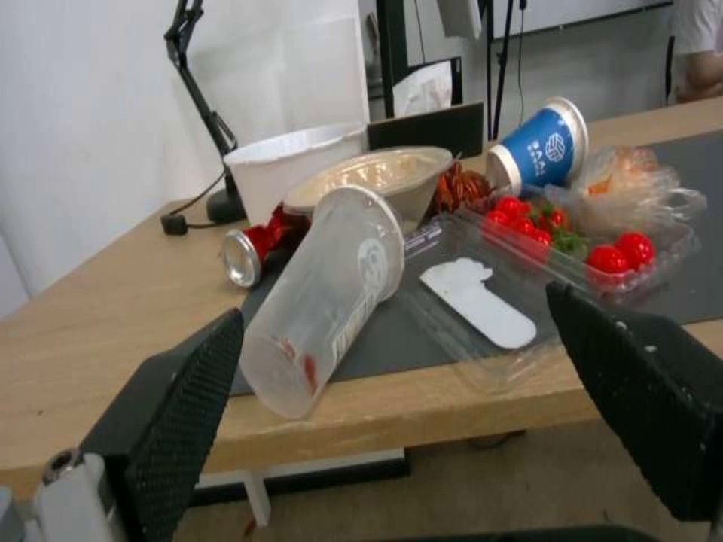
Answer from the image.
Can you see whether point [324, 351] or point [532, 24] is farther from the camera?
point [532, 24]
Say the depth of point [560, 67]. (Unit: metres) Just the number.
2.664
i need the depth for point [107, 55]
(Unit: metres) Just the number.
0.736
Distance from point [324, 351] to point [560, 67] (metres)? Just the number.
3.088
